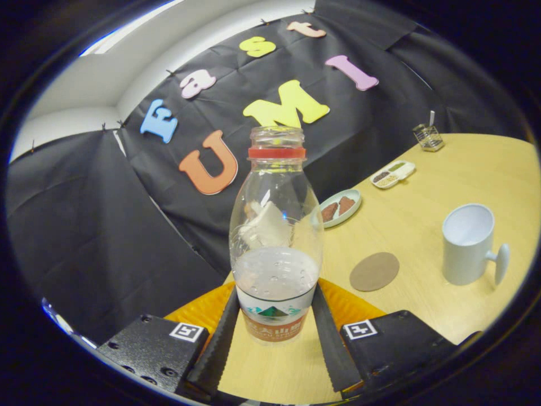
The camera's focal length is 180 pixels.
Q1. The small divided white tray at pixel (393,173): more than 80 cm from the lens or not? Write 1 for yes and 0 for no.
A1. 0

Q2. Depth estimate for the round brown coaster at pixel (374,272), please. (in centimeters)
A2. 28.3 cm.

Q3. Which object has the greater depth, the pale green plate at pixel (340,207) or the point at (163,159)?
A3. The point at (163,159).

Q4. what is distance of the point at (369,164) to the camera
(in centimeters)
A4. 73.1 cm.

